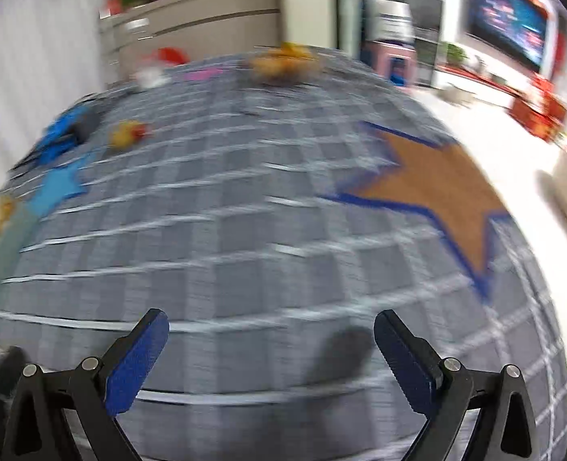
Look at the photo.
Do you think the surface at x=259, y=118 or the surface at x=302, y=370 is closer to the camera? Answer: The surface at x=302, y=370 is closer.
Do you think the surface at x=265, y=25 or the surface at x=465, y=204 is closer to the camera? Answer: The surface at x=465, y=204 is closer.
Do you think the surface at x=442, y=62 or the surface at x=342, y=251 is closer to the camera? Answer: The surface at x=342, y=251 is closer.
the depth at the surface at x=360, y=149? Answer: It's 20.2 cm away.
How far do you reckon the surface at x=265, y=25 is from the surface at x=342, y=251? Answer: About 157.1 cm.
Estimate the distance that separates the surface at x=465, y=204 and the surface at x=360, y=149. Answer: I get 10.1 cm.
